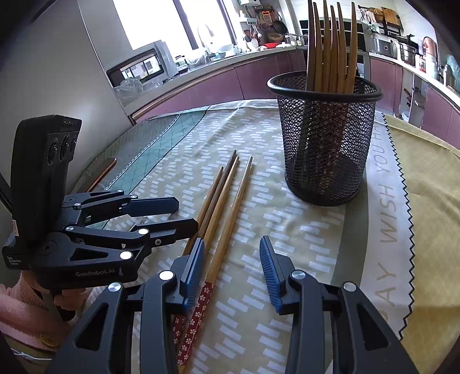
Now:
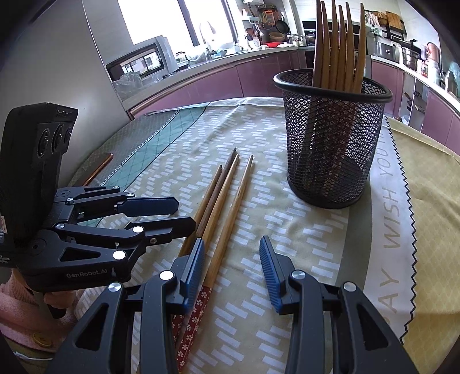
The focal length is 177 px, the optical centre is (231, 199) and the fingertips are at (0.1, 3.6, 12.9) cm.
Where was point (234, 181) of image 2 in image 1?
[234, 182]
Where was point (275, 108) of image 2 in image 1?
[274, 110]
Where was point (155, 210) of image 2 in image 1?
[157, 210]
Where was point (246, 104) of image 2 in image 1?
[245, 106]
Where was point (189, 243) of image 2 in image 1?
[192, 243]
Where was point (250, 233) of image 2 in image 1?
[250, 232]
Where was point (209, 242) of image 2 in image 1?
[211, 241]
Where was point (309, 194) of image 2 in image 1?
[306, 193]
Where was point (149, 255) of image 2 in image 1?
[155, 255]
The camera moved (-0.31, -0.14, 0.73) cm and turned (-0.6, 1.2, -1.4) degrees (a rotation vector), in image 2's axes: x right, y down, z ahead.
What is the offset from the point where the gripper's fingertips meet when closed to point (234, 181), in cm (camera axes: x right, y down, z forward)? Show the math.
Same point in image 1: (234, 182)
Lens distortion: small
Without the rotation = (234, 182) rotated by (0.6, -1.2, 1.4) degrees = (231, 180)
Shift in x = 231 - 234 = -3 px, too small to triangulate
Depth ~ 18.1 cm
Right of the camera = (x - centre x) * depth / focal length = (234 - 231) * 18.1 / 177 = 0.3 cm
Down from the camera = (y - centre y) * depth / focal length = (181 - 199) * 18.1 / 177 = -1.8 cm
From the fingertips = (right, down, depth) - fingertips = (0.3, -1.8, 18.1) - (0.1, 3.6, 12.9) = (0.2, -5.4, 5.2) cm
If I closed now, would that point be between the fingertips? no
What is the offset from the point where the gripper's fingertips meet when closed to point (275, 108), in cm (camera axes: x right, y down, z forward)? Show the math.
Same point in image 1: (274, 110)
Lens distortion: too large to triangulate
Depth ~ 26.0 cm
Right of the camera ~ 7.4 cm
Down from the camera ~ -15.1 cm
From the fingertips = (right, down, depth) - fingertips = (7.4, -15.1, 26.0) - (0.1, 3.6, 12.9) = (7.3, -18.7, 13.1) cm
If I closed now, would that point be between the fingertips? no
